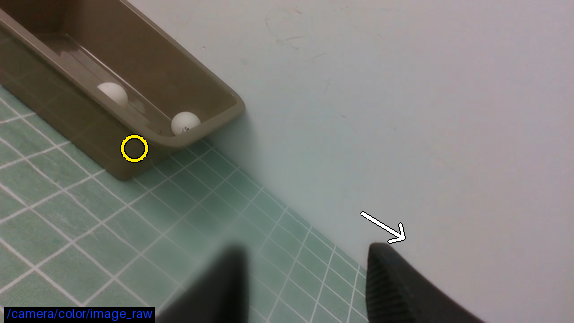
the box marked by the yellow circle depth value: 40 cm
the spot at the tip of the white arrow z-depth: 59 cm
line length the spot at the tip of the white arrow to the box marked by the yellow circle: 38 cm
